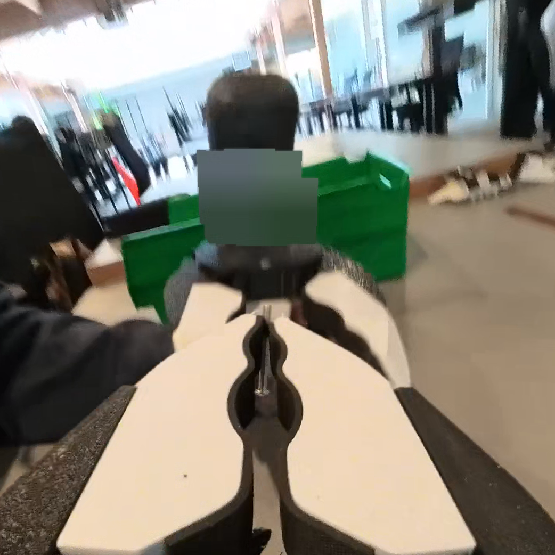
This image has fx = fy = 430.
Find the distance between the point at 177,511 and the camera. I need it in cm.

6.2 cm.

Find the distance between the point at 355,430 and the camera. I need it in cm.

8.0 cm.

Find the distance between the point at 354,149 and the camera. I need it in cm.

125.1 cm.

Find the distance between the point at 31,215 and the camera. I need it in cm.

131.8 cm.

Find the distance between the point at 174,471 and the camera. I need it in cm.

6.9 cm.

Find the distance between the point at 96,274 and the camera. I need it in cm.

68.4 cm.

